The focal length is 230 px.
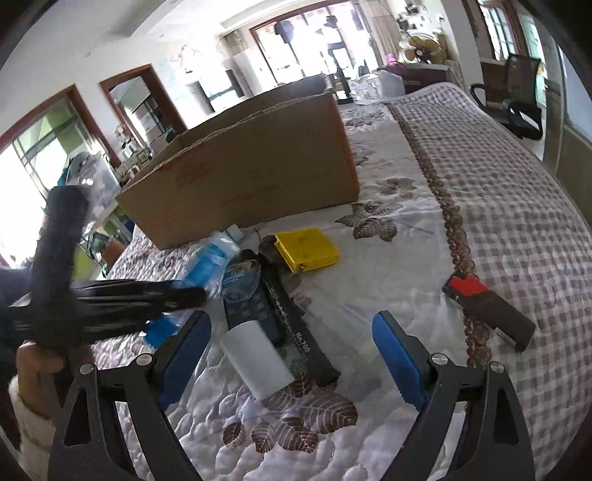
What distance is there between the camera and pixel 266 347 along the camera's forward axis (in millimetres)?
130

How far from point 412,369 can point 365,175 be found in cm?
24.4

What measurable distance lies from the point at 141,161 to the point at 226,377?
226.2cm

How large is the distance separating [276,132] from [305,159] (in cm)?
3.8

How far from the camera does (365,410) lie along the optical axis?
10.3cm

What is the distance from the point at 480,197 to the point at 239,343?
0.251 m

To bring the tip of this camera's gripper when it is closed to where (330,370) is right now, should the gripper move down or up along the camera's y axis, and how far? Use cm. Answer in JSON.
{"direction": "down", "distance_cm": 3.6}

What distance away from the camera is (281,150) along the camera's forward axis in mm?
198

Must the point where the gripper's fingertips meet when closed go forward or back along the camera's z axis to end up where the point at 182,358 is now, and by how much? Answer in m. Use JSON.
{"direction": "back", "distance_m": 0.052}

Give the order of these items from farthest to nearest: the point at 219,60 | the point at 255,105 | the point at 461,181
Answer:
the point at 219,60
the point at 255,105
the point at 461,181

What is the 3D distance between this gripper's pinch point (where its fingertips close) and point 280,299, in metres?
0.042

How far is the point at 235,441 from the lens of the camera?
111 millimetres

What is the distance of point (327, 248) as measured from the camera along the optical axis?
0.189 m

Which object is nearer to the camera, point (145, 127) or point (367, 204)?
point (367, 204)

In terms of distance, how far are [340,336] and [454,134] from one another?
0.347 m

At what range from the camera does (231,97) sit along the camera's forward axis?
130.46 inches

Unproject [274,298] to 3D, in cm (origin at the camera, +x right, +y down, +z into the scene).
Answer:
(-1.2, 3.8, 17.3)

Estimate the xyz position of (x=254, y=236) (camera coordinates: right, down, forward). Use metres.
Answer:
(-0.040, -0.016, 0.259)

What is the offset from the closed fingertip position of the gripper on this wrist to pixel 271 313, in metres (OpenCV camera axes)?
(-0.014, 0.011, 0.036)

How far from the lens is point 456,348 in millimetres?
102

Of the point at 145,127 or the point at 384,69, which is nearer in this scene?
the point at 384,69

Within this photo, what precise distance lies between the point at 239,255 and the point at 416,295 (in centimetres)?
15.3

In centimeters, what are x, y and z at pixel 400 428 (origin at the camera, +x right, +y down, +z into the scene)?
(6.2, 9.9, 8.6)

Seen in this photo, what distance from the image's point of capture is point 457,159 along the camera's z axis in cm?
21.5

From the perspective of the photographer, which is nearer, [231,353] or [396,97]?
[231,353]

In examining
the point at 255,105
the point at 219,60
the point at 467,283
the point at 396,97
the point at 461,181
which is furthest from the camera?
the point at 219,60

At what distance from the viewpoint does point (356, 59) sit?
9.902 feet
